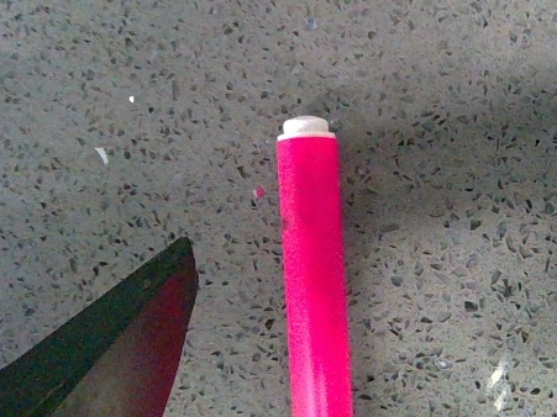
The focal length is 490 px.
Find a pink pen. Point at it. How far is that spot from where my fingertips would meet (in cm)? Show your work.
Where the fingertips would meet: pixel (386, 255), depth ≈ 10.0 cm
Pink pen: pixel (308, 161), depth ≈ 11.9 cm
Ahead = object depth − fingertip depth = 11.9 − 10.0 = 1.9 cm
Right of the fingertips ≈ -1.8 cm
Down from the fingertips ≈ -1.9 cm
Straight-line distance = √(ahead² + right² + down²) = √(1.9² + (-1.8)² + (-1.9)²) = 3.2 cm
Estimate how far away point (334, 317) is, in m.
0.12
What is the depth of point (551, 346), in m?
0.12
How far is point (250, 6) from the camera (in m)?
0.14
